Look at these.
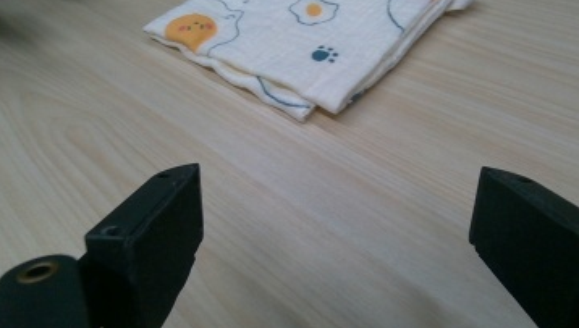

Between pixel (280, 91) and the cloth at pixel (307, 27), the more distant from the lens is the cloth at pixel (307, 27).
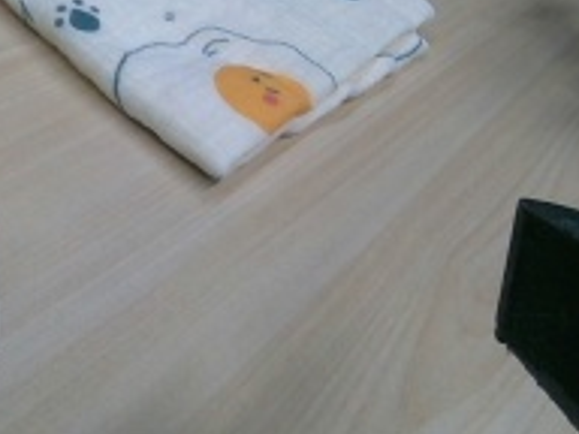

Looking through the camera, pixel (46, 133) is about 18.3 centimeters away.
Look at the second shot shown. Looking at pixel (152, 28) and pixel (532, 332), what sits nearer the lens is pixel (532, 332).
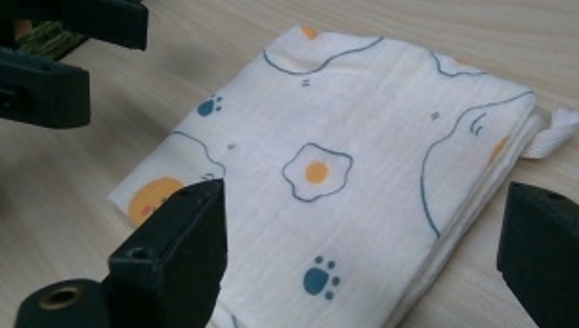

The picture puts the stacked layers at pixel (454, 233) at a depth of 15.1 centimeters.
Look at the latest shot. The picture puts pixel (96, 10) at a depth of 22.1 centimeters.
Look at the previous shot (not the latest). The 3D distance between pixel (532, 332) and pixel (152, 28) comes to 16.4 centimeters.
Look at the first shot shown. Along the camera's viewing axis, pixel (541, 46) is 19.5 centimeters out.
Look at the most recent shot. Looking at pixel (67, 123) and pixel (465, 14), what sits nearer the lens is pixel (67, 123).
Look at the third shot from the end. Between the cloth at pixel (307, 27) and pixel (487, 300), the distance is 16.7 centimeters.
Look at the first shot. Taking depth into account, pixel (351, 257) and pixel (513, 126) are 10.2 centimeters apart.
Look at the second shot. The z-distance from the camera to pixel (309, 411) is 15.9 centimeters.
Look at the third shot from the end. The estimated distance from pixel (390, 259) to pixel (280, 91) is 9.9 centimeters.
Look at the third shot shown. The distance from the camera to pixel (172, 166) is 21.4 centimeters.
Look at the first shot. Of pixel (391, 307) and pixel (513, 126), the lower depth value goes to pixel (391, 307).
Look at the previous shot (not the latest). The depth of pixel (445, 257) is 21.0 centimeters.
